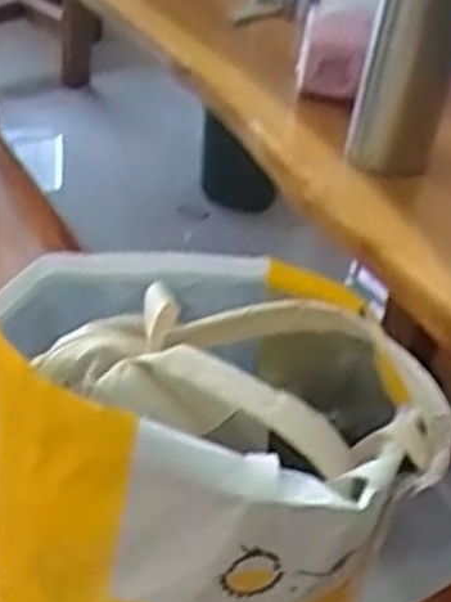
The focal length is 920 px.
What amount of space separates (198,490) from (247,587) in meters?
0.098

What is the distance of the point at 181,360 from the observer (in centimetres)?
71.2

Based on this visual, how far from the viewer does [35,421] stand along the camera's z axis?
0.677 meters

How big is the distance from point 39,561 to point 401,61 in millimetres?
587

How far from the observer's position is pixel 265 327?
0.768 m

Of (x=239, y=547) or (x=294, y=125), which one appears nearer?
(x=239, y=547)

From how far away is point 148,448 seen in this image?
2.097 ft

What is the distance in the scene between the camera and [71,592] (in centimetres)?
69.7

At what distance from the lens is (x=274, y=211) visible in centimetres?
226.9

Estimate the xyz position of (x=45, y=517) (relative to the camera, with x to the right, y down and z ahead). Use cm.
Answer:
(-13.9, 16.7, 69.1)

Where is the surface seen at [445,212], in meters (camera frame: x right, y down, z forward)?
(0.231, -0.091, 0.997)

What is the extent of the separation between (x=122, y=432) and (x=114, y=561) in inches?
4.33

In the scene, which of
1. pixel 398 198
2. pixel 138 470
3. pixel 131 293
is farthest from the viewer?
pixel 398 198

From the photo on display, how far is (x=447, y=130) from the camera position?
1209mm

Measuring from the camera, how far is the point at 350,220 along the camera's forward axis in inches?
36.53

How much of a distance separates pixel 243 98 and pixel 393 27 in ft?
0.883

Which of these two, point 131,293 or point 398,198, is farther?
point 398,198

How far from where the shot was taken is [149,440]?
638 millimetres

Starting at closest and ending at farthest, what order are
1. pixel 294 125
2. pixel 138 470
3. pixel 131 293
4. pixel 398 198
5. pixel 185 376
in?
pixel 138 470 < pixel 185 376 < pixel 131 293 < pixel 398 198 < pixel 294 125

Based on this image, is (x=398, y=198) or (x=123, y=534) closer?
(x=123, y=534)

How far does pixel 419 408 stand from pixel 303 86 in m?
0.501

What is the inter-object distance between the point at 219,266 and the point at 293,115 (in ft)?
1.142

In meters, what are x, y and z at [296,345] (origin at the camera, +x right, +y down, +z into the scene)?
(0.066, 0.043, 0.871)
